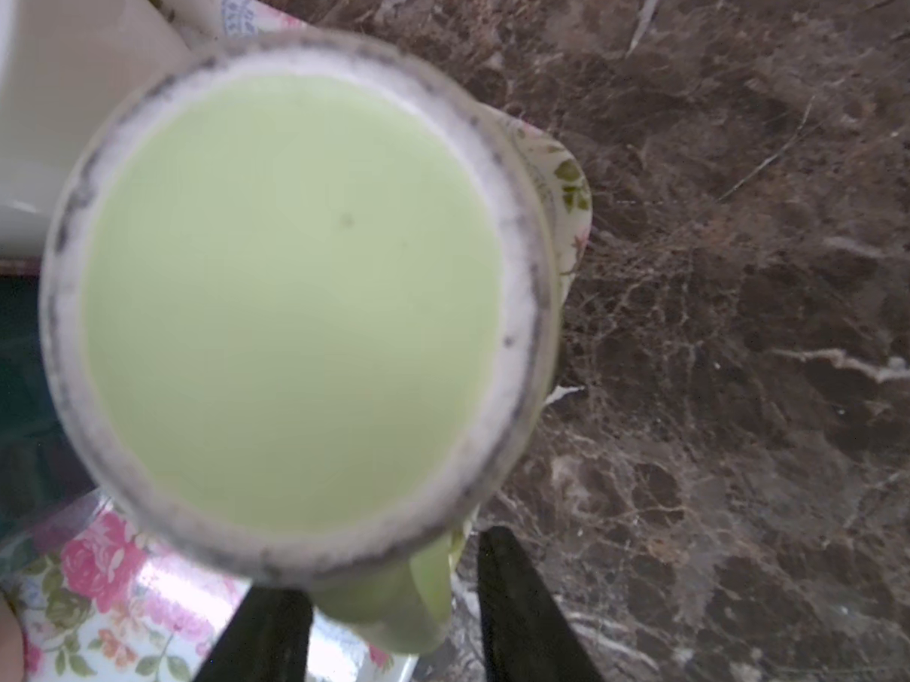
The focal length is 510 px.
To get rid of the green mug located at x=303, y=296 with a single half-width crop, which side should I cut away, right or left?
left
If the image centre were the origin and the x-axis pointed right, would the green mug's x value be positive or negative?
negative
